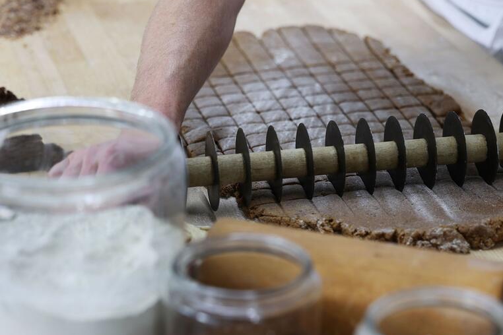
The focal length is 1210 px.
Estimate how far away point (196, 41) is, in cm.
136.8
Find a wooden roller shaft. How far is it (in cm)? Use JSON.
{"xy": [369, 155], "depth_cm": 125.4}
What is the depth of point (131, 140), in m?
0.936
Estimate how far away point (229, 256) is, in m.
0.894
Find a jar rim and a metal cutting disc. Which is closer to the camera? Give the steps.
Jar rim: pixel (243, 295), depth ≈ 83.1 cm
Metal cutting disc: pixel (214, 170), depth ≈ 120.7 cm
Depths: 83.1 < 120.7
Closer to the camera: jar rim
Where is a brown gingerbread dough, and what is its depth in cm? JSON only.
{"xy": [348, 97], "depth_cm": 149.7}
